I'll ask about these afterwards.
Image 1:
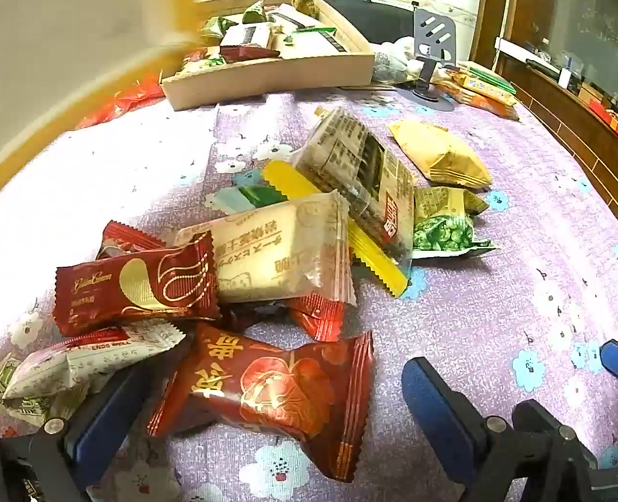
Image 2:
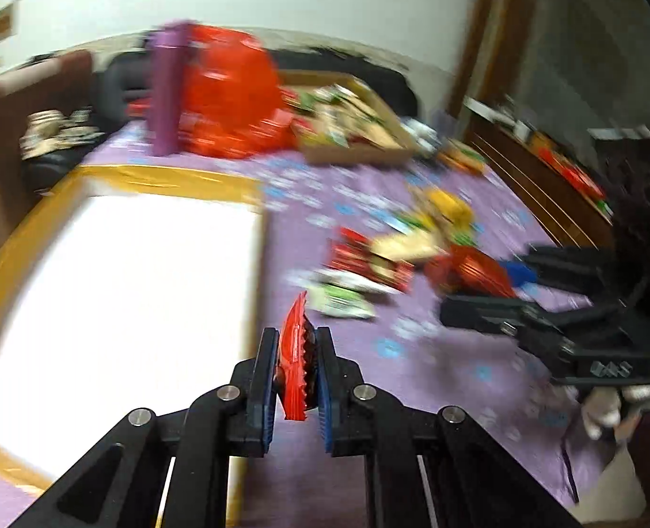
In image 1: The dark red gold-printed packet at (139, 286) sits 10.0 cm from the camera.
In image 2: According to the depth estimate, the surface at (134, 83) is 105.1 cm from the camera.
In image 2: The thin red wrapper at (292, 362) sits 9.8 cm from the camera.
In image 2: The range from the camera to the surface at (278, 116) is 42.2 cm.
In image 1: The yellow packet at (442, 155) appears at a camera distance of 17.6 cm.
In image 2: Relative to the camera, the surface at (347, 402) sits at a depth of 7.8 cm.
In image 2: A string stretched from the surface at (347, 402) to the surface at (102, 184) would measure 35.0 cm.
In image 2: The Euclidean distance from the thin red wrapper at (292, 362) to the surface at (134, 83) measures 166.0 cm.
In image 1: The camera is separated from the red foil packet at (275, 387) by 7.6 cm.
